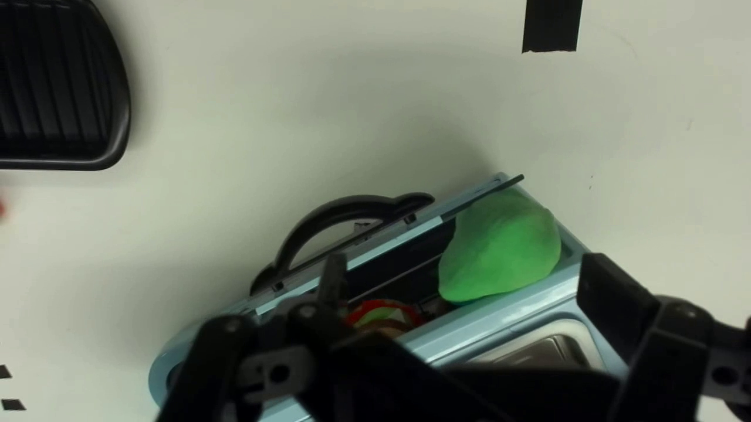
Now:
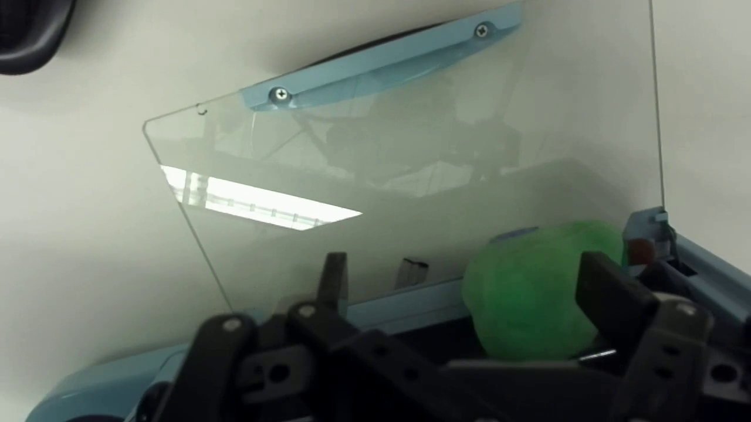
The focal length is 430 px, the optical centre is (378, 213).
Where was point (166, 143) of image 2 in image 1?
[195, 186]
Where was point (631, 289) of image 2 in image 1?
on the gripper
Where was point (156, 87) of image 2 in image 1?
[182, 154]
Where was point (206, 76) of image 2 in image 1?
[210, 142]
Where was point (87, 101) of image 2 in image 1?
[143, 172]
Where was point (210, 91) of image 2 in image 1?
[214, 150]
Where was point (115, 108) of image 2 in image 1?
[161, 172]
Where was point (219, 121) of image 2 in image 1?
[223, 166]
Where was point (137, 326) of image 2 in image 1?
[202, 302]
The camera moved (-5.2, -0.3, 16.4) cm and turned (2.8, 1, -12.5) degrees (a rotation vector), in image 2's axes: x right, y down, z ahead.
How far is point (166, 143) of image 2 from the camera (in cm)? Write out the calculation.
Same point in image 1: (195, 186)
Lens distortion: small
Corrected for the turn = (195, 186) rotated by (-2.8, -1, 12.5) degrees = (195, 167)
Disparity in x = 195 - 166 = 29 px
Pixels from centre = 195 - 378 = -183 px
Depth = (focal length * move right - pixels from centre * move ahead) / disparity = (430 * (-5.2) - (-183) * 16.4) / 29 = (-2236 - (-3001.2)) / 29 = 765.2 / 29 = 26.4 cm
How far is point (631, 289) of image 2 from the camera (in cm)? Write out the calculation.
Same point in image 1: it moves with the camera, so can't triangulate
Depth by eye ~ 12.7 cm
